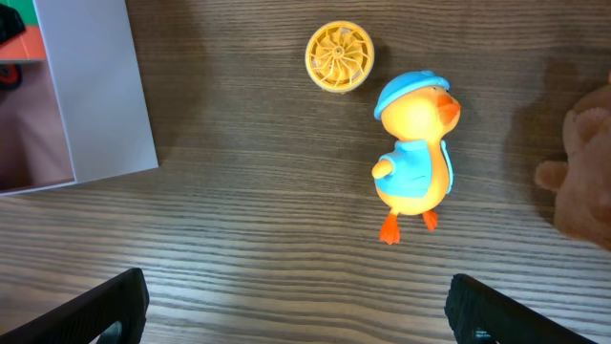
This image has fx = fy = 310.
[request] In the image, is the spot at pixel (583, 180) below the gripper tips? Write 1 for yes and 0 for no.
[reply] 0.
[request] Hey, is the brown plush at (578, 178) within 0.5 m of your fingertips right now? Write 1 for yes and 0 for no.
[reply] 1
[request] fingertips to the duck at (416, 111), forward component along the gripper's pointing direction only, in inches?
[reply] Around 5.2 in forward.
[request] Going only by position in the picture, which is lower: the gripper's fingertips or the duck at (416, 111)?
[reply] In the picture, the gripper's fingertips appear lower than the duck at (416, 111).
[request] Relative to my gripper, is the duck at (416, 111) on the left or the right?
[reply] Hmm, right.
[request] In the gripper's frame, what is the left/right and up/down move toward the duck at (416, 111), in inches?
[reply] Move the gripper 3.0 in right and 0.9 in up.
